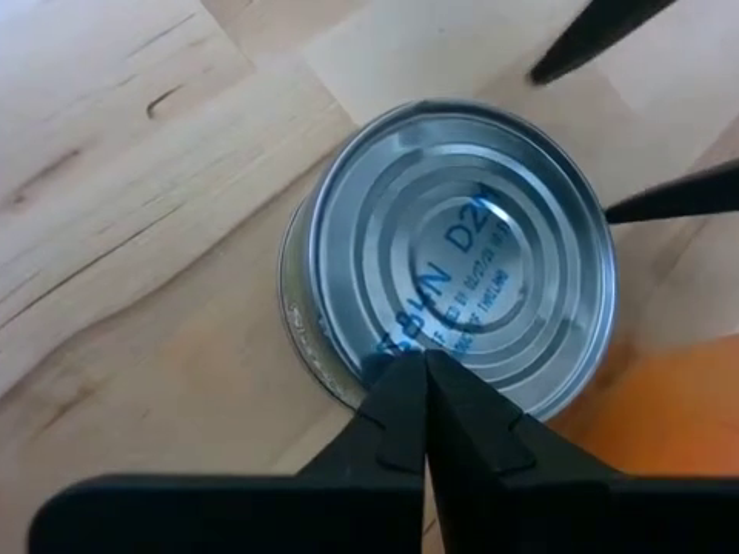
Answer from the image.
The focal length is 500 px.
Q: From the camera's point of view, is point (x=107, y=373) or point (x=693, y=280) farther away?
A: point (x=693, y=280)
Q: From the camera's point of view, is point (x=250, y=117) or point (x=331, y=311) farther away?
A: point (x=250, y=117)
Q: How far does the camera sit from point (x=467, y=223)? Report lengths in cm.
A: about 11.4 centimeters
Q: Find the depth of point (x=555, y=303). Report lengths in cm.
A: about 12.0 centimeters
